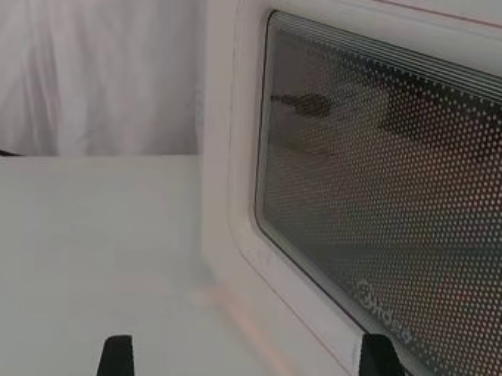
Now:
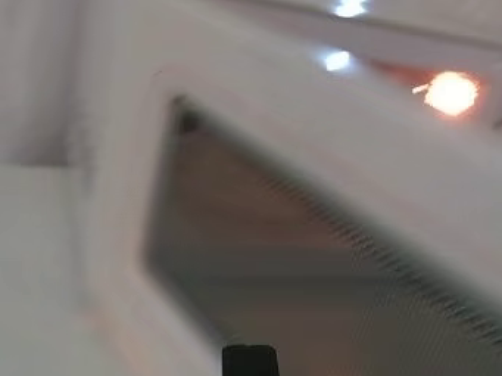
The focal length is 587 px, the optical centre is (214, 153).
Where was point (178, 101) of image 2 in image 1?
[271, 16]
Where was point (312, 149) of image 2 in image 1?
[426, 12]
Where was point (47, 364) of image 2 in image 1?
[160, 340]
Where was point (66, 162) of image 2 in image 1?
[198, 154]
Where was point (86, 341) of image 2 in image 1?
[204, 318]
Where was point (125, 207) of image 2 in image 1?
[233, 161]
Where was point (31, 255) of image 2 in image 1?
[152, 236]
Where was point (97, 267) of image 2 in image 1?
[213, 237]
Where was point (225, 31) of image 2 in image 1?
out of view
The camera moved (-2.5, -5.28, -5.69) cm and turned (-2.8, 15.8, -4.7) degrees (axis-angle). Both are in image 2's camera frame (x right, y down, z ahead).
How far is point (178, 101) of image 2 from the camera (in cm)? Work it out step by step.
In image 1: (271, 16)
Lens distortion: small
Corrected for the turn = (271, 16) rotated by (2.8, -15.8, 4.7) degrees = (120, -18)
Disparity in y = -18 − 101 = -119 px
Pixels from centre = -18 − 153 = -171 px
Depth = (focal length × move down − pixels from centre × move ahead) / disparity = (587 × (-5.28) − (-171) × (-5.69)) / (-119) = (-3099.36 − 972.99) / (-119) = -4072.35 / (-119) = 34.2 cm
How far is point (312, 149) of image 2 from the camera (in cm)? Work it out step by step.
In image 1: (426, 12)
Lens distortion: small
Corrected for the turn = (426, 12) rotated by (2.8, -15.8, 4.7) degrees = (268, 1)
Disparity in y = 1 − 149 = -148 px
Pixels from centre = 1 − 153 = -152 px
Depth = (focal length × move down − pixels from centre × move ahead) / disparity = (587 × (-5.28) − (-152) × (-5.69)) / (-148) = (-3099.36 − 864.88) / (-148) = -3964.24 / (-148) = 26.8 cm
